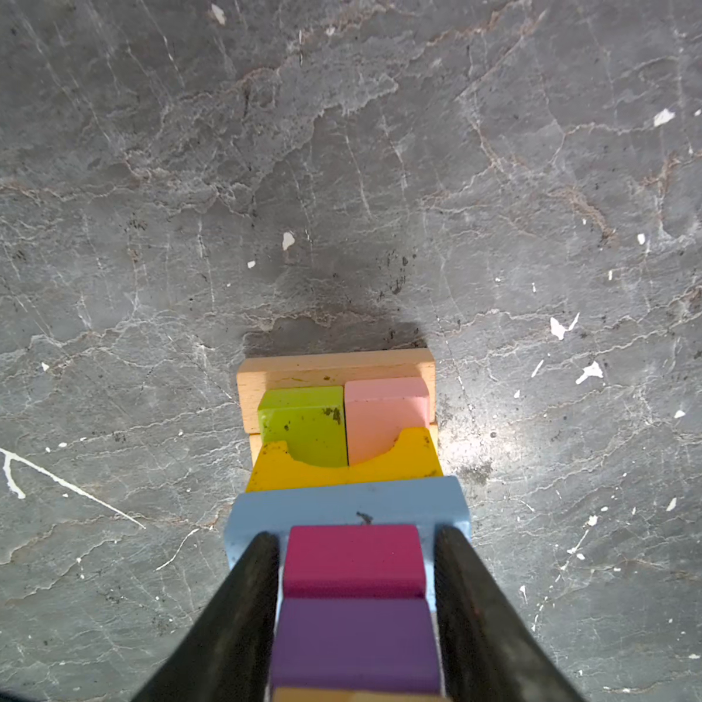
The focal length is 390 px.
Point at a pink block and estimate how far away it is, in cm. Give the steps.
Location: (385, 405)
Edges: (346, 423), (430, 418)
Apparent span = √((430 - 346)² + (423 - 418)²) = 84 px
Physical span ≈ 2.9 cm
Depth = focal length · physical span / apparent span = 390 · 2.9 / 84 = 13.5 cm
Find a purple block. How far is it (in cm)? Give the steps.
Location: (346, 644)
Edges: (274, 639), (435, 646)
Apparent span = √((435 - 274)² + (646 - 639)²) = 161 px
Physical span ≈ 2.9 cm
Depth = focal length · physical span / apparent span = 390 · 2.9 / 161 = 7.0 cm
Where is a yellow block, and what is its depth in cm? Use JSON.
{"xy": [409, 461], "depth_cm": 11.8}
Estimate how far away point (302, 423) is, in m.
0.136
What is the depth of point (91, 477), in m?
0.177
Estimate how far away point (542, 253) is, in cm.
14.9
